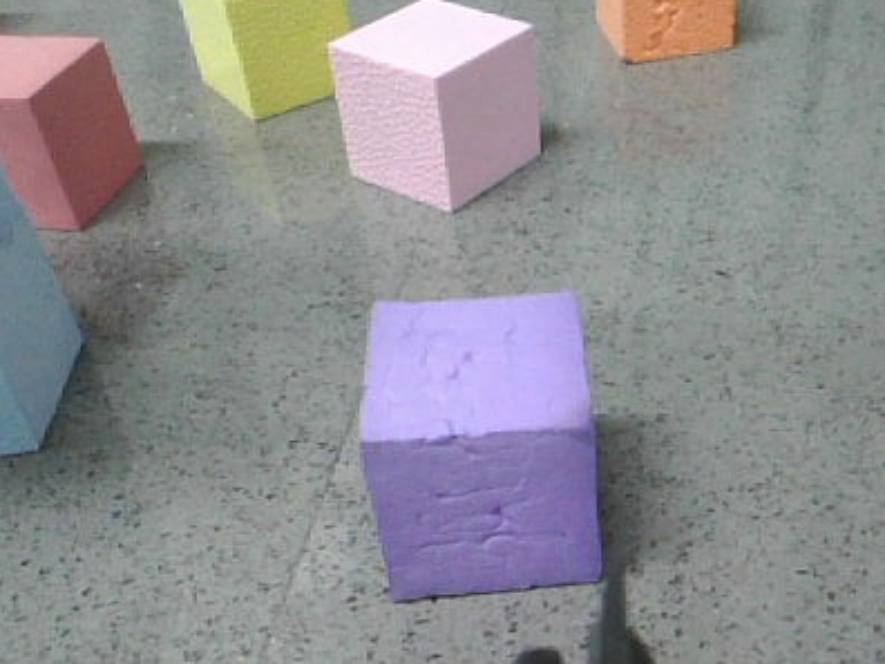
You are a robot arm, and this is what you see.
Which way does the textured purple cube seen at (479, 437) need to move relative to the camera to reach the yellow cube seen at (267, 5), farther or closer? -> Farther.
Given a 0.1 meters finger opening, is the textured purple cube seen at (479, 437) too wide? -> No.
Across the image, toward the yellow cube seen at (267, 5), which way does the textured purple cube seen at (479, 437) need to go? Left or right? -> Left.
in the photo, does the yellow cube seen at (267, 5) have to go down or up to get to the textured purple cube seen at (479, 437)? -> Down.
